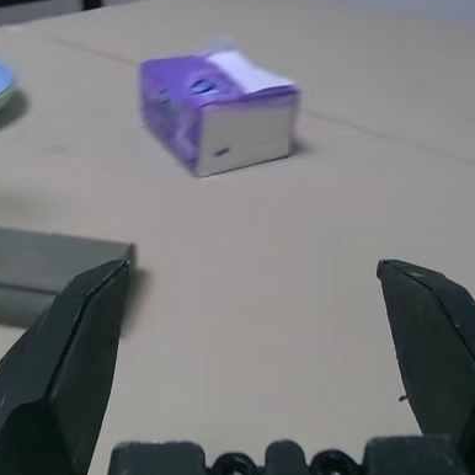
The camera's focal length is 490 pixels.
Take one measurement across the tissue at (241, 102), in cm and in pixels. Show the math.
Physical span: about 13.7 cm
Edge pixels: (148, 125), (297, 89)
Apparent span = sqrt((297 - 148)^2 + (125 - 89)^2) = 153 px
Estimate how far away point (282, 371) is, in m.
0.237
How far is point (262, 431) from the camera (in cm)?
20.9
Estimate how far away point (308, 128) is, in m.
0.487
